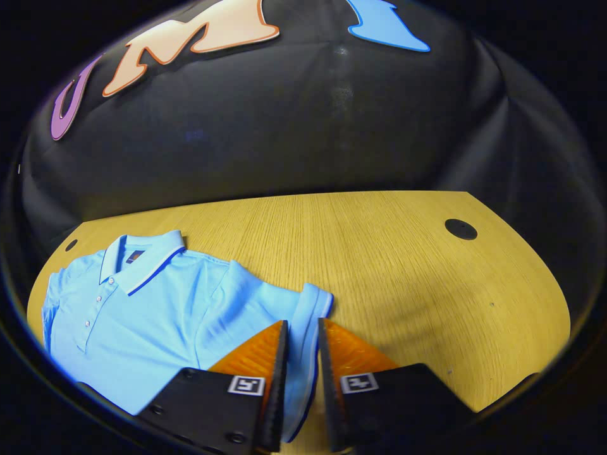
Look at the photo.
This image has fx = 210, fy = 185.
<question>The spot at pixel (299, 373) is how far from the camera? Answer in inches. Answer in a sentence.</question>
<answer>The estimated depth of the spot at pixel (299, 373) from the camera is 4.0 in.</answer>
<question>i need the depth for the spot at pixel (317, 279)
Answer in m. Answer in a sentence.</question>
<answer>The distance between the lens and the spot at pixel (317, 279) is 0.194 m.</answer>
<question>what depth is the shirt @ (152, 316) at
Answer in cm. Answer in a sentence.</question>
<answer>The camera sees the shirt @ (152, 316) at a depth of 14.7 cm.</answer>
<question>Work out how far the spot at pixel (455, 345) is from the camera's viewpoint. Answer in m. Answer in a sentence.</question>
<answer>The estimated depth of the spot at pixel (455, 345) from the camera is 0.103 m.</answer>
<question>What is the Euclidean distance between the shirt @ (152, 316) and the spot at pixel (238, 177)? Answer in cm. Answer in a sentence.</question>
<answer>From the shirt @ (152, 316) to the spot at pixel (238, 177) it is 29.3 cm.</answer>
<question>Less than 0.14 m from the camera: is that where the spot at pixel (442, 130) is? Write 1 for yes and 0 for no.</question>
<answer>0</answer>
